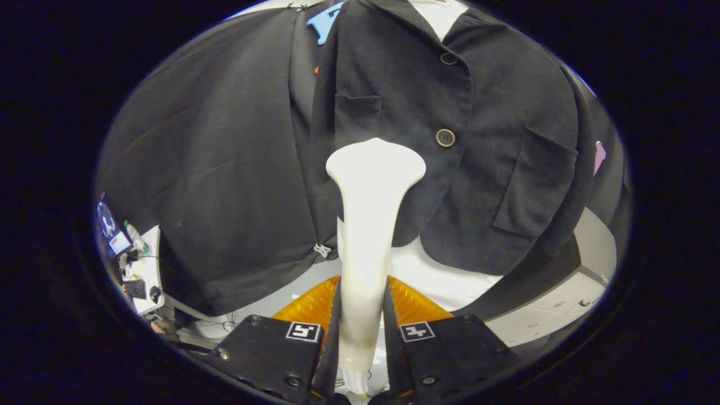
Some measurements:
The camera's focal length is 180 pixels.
- Distance of the white garment steamer at [368, 225] from the lens? Answer in cm. Just the number.
= 13.4
- Guess how far the spot at pixel [471, 264] is from the lens. Answer in cm. Just the number.
= 21.4
- What's the distance to the black button-front jacket at [450, 147] from the camera position? Answer in cm. Just the number.
= 17.6
- How much farther than the spot at pixel [445, 322] is the spot at pixel [319, 123] from the camera? Answer in cm. Just the number.
= 21.5
